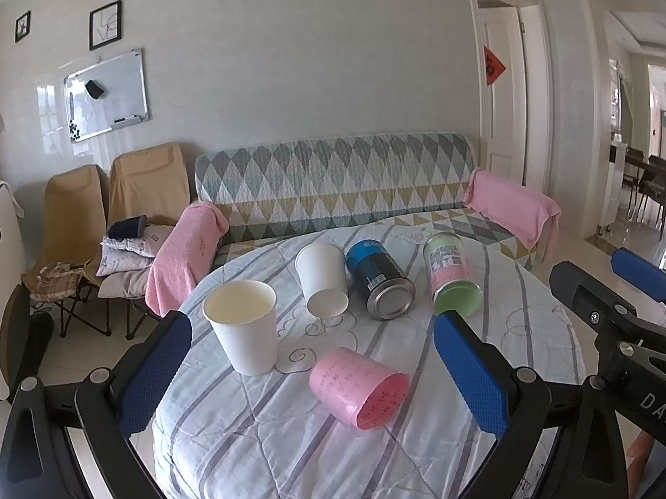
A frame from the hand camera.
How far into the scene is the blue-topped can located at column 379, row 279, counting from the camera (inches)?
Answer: 13.2 inches
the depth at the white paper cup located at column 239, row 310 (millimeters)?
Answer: 267 millimeters
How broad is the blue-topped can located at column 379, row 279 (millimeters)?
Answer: 58 millimeters
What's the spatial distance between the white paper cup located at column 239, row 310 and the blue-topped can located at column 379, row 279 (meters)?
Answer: 0.165 meters
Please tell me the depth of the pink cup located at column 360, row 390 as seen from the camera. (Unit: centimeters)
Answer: 19.6 centimeters
